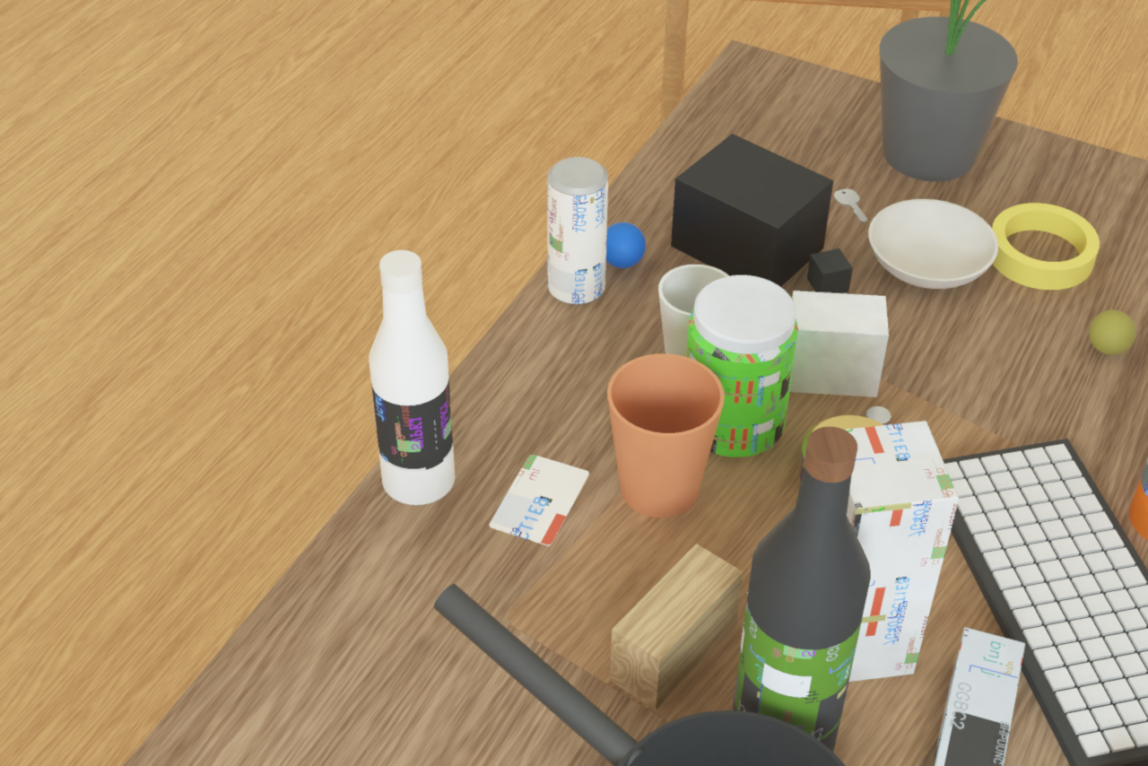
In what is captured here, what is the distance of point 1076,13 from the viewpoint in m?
3.074

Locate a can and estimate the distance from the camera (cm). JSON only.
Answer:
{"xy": [577, 230], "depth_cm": 144.8}

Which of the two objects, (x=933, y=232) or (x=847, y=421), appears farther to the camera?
(x=933, y=232)

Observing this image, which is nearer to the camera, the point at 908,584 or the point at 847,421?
the point at 908,584

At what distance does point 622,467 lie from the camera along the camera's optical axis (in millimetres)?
1308

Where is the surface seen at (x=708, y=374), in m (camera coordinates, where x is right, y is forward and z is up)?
(0.105, 1.296, 0.007)

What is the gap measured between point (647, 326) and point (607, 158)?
128.9cm

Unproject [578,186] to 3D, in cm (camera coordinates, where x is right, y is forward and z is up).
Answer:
(0.3, 142.4, 17.0)

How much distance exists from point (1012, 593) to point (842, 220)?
0.478m

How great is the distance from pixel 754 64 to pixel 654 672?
0.847m

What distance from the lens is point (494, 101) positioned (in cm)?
285.6

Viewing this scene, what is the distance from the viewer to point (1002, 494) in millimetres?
1330

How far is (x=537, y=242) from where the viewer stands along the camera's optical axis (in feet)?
8.485

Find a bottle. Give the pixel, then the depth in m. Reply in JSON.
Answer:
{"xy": [806, 599], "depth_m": 1.027}

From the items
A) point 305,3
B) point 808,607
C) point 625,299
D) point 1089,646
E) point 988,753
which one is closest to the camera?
point 808,607

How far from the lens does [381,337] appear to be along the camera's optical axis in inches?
48.76

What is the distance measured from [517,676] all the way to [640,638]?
113 millimetres

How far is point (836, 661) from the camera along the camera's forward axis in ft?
3.519

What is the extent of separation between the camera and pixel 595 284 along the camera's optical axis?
1.502 metres
